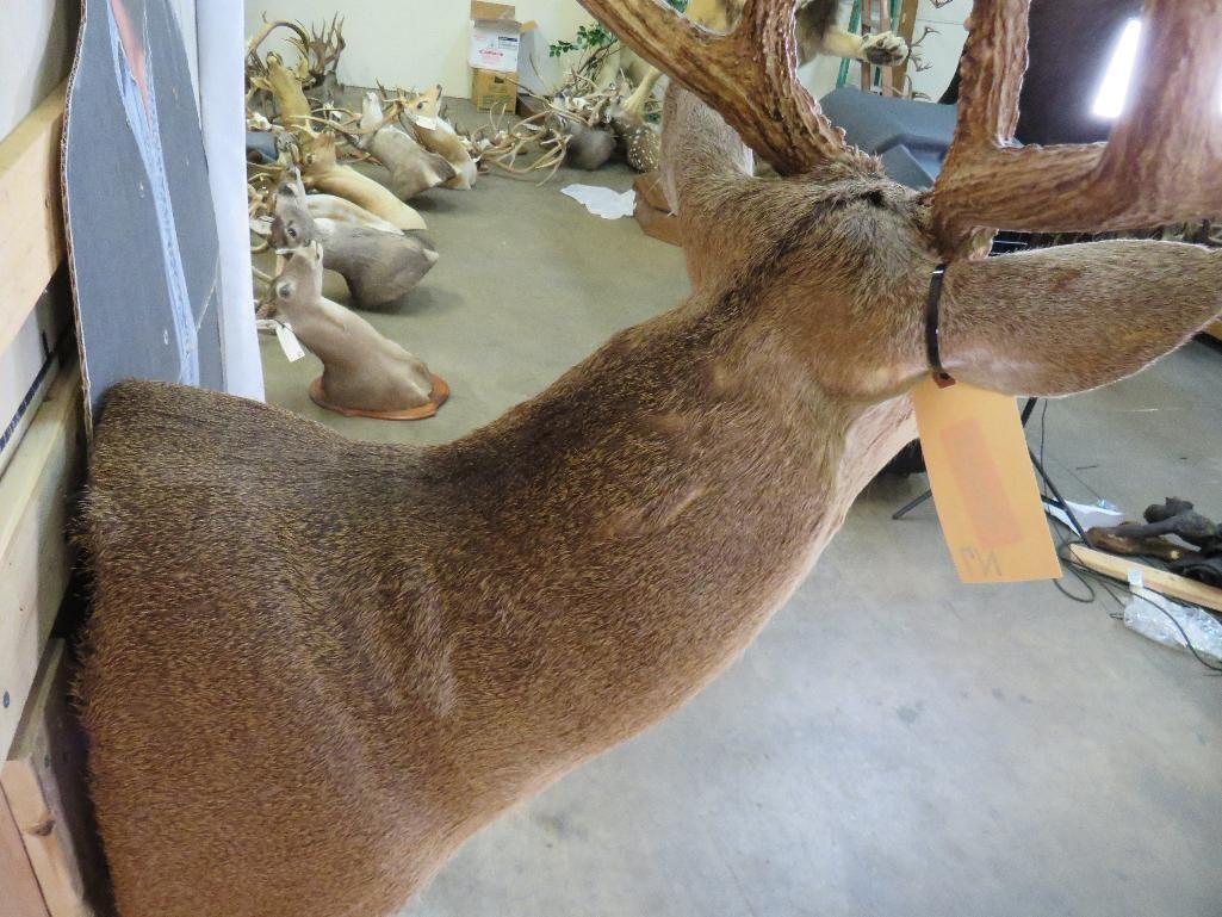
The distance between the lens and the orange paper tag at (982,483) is 79.1 cm.
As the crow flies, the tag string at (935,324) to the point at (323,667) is 39.6 cm.
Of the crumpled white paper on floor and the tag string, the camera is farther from the crumpled white paper on floor.
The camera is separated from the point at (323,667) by 73.4 cm.
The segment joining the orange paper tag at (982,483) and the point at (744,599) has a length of 16.6 cm.
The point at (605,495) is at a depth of 73.9 cm.
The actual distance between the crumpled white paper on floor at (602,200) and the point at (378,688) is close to 300.4 cm.
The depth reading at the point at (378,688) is 74.4 cm.
